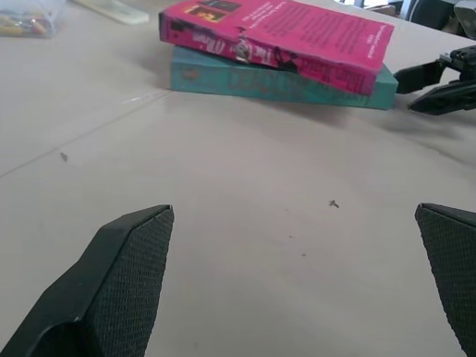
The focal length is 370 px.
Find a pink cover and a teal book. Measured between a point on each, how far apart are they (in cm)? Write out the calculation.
Pink cover: pixel (336, 49), depth ≈ 35.9 cm
Teal book: pixel (199, 72), depth ≈ 35.0 cm
Offset across the image ≈ 13.7 cm
Depth offset = 35.9 - 35.0 = 0.9 cm
Distance = √(offset across the image² + depth offset²) = √(13.7² + 0.9²) = 13.7 cm
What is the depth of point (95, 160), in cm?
26.5
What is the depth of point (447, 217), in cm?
8.8
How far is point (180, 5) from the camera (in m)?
0.393
